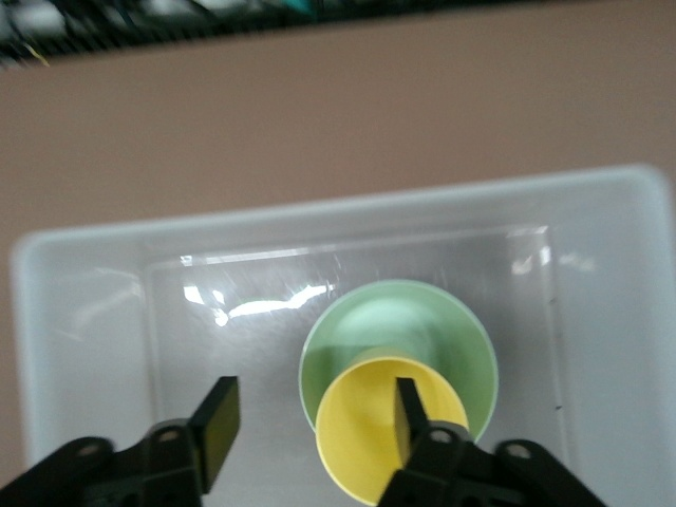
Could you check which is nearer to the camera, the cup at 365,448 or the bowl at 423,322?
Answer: The cup.
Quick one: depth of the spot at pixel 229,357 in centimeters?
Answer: 30.1 centimetres.
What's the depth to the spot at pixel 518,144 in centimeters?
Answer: 30.0 centimetres.
